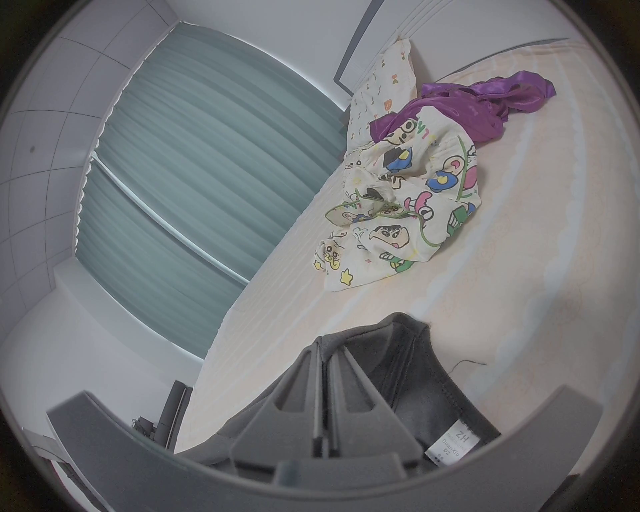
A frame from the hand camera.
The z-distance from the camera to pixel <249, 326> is 52.5 cm.
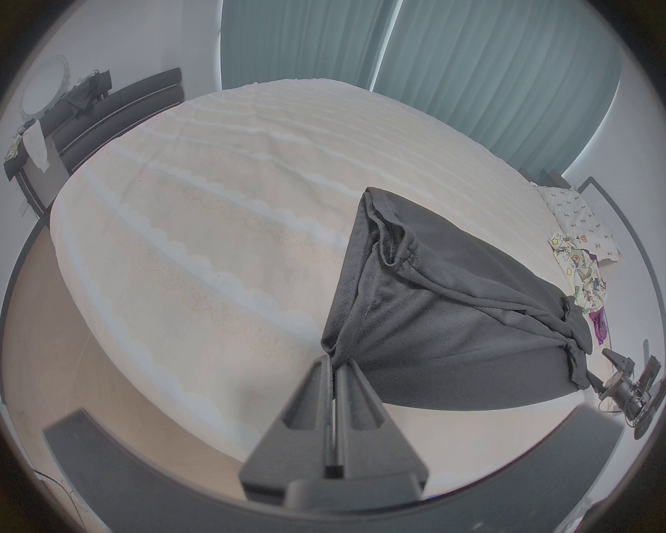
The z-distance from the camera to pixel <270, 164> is 19.5 cm.
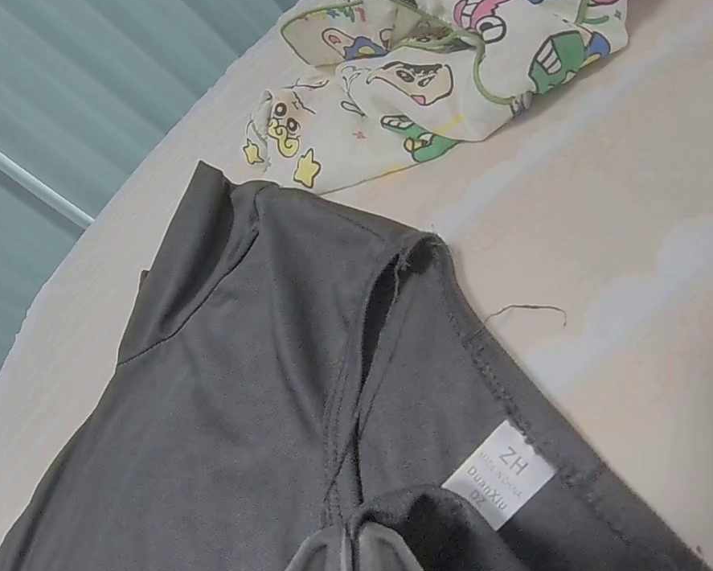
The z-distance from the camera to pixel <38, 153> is 124.9 cm.
